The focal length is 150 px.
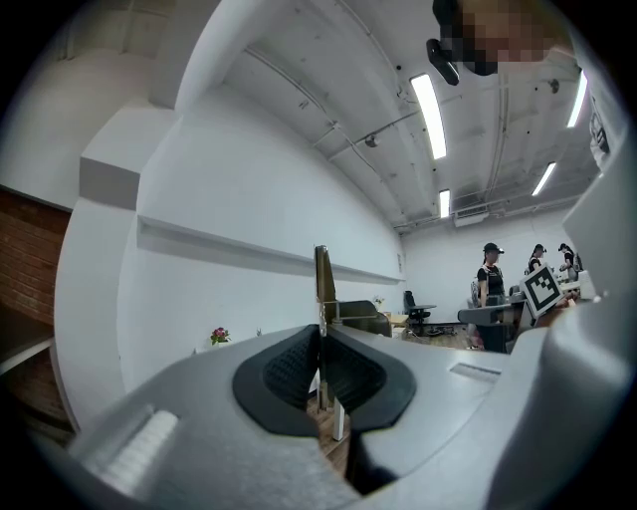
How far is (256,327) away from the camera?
1.049 meters

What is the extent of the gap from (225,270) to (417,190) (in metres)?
3.904

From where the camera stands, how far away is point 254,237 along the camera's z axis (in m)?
1.021

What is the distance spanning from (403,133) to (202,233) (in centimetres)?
280.8

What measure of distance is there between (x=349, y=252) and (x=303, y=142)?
1.585m

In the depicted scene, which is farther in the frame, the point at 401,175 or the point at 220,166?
the point at 401,175

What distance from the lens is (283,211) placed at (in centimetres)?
126.7

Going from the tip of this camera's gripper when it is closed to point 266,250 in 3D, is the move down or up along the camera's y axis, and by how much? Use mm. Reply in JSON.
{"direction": "up", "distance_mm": 66}

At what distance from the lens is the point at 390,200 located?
3.098 m

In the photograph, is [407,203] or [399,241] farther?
[399,241]

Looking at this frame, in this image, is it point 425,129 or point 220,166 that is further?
point 425,129

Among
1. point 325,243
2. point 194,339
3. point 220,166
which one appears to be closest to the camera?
point 194,339

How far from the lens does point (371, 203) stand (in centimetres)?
314.3

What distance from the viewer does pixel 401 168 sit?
8.034 ft

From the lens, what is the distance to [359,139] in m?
1.741

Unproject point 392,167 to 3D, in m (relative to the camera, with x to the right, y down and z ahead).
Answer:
(1.398, -1.599, 2.457)

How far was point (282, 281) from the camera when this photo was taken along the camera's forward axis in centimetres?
131.9

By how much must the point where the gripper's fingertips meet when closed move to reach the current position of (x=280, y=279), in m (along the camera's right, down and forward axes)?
(-0.353, 0.191, 1.194)

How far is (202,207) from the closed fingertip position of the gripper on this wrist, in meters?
1.044

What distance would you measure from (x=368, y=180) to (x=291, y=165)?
5.617 ft

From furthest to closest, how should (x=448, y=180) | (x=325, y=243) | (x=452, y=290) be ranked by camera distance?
(x=452, y=290)
(x=448, y=180)
(x=325, y=243)

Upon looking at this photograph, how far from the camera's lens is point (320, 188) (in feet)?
5.816

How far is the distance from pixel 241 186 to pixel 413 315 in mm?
4912

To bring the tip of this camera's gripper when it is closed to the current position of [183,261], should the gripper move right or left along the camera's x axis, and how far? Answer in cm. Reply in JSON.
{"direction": "left", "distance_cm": 87.6}

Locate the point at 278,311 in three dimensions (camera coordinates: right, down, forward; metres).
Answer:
(-0.351, 0.513, 1.224)

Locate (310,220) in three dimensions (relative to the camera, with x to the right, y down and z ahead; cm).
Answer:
(-9.0, -32.2, 151.0)

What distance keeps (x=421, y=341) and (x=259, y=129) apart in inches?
180.08
